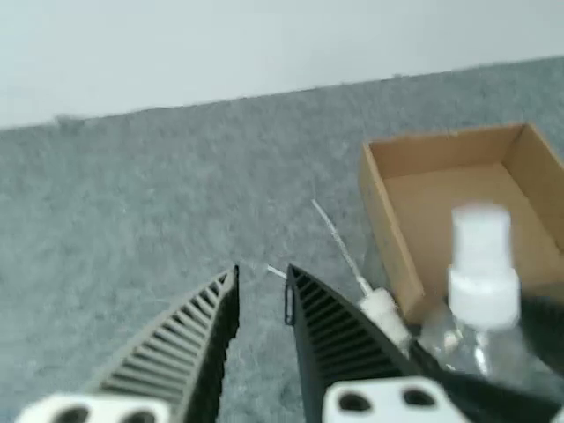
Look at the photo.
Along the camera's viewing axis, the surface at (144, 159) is 44.4 centimeters out.
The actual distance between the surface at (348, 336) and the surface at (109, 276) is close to 31.9 centimeters.
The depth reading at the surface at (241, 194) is 40.9 centimeters.
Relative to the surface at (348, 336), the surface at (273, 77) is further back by 42.1 centimeters.
